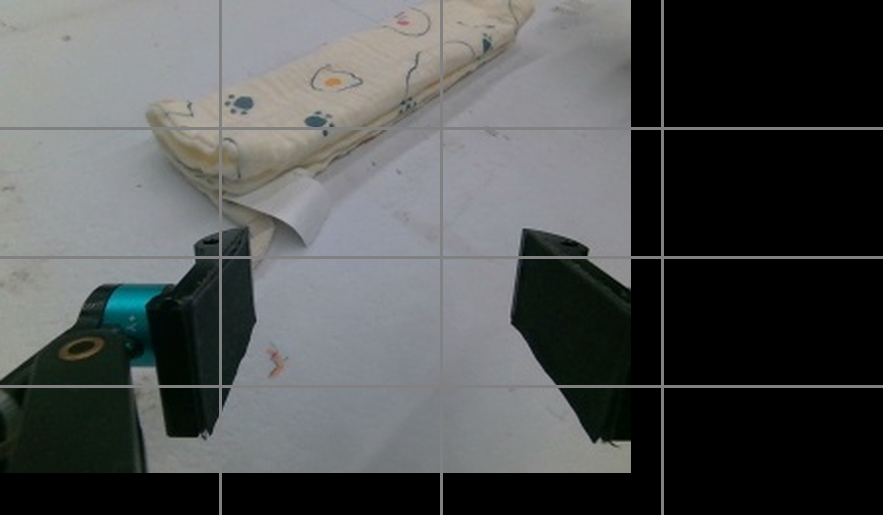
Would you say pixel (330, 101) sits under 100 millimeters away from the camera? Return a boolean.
false

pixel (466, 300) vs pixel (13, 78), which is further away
pixel (13, 78)

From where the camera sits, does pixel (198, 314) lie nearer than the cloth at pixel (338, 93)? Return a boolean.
true

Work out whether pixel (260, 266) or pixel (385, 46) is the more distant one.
pixel (385, 46)

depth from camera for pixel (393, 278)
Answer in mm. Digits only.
180

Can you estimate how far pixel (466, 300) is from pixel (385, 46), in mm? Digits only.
179

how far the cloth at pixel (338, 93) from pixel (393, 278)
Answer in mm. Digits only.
109

